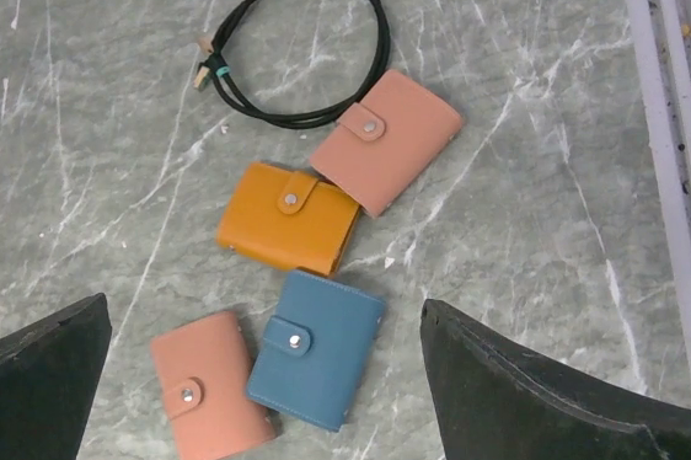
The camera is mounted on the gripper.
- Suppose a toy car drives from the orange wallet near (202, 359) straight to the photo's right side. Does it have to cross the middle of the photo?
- yes
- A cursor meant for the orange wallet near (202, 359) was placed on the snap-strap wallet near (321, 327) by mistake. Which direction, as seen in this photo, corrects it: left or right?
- left
